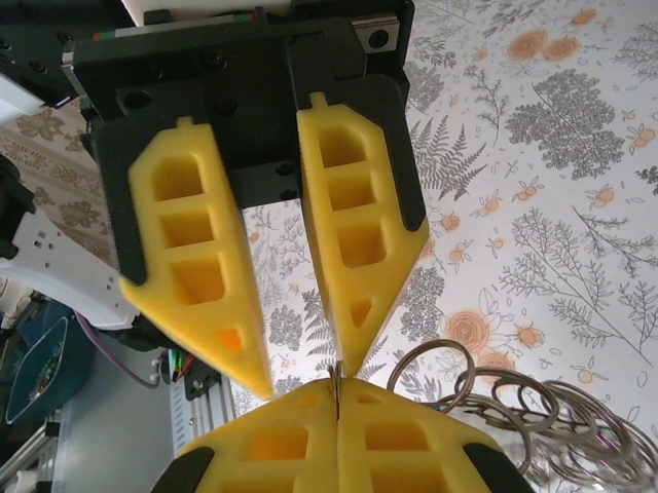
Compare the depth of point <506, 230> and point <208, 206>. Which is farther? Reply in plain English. Comparing point <208, 206> and point <506, 230>, the more distant object is point <506, 230>.
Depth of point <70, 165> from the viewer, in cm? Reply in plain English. In this image, the depth of point <70, 165> is roughly 71.2 cm.
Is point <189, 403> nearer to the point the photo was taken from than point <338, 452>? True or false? false
